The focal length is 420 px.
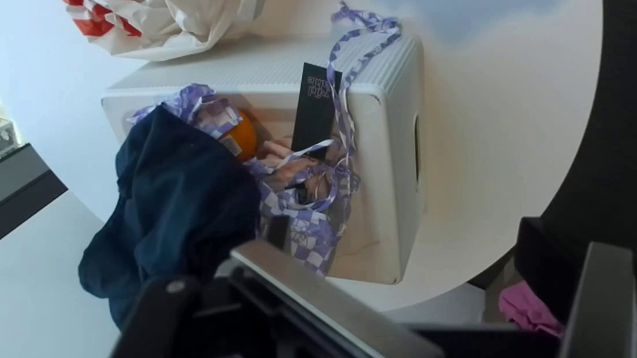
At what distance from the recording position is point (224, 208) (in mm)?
363

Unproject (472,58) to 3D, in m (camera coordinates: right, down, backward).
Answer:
(0.184, -0.145, -0.501)

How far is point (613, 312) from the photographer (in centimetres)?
9.1

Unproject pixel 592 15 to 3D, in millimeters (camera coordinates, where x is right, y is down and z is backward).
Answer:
(282, -169, -429)

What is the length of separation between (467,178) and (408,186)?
0.441 feet

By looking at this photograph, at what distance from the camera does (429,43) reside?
511mm

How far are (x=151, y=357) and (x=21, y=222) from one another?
164.6 cm

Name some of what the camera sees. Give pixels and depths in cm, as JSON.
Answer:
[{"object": "pink cloth", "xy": [531, 308], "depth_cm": 123.3}, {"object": "black tag", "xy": [313, 108], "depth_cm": 41.8}, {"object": "dark cloth", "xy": [185, 193], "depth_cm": 35.5}]

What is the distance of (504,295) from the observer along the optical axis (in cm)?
128.2

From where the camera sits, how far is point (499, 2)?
1.508ft

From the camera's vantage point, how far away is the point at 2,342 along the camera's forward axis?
1.120 m

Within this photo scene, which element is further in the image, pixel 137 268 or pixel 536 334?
pixel 137 268

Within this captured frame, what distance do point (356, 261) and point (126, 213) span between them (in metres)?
0.270

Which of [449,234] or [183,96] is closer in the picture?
[183,96]

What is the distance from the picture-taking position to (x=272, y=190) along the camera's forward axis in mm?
433

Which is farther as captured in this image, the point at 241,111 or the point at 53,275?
the point at 53,275

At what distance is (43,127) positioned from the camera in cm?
81.2

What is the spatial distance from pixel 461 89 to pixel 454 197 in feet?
0.535
